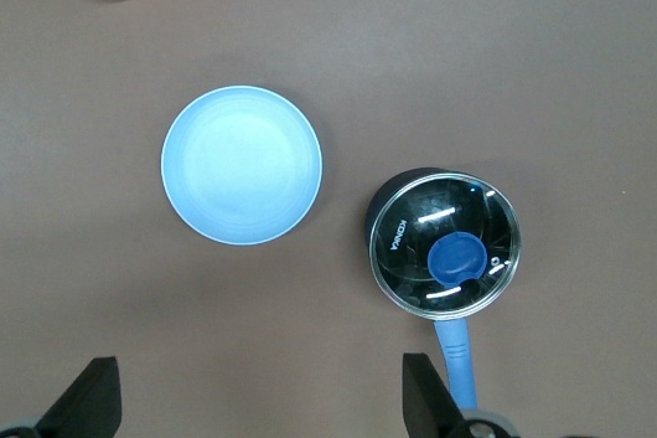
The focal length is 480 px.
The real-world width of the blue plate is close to 20.1 centimeters.
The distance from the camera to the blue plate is 61.6 centimeters.
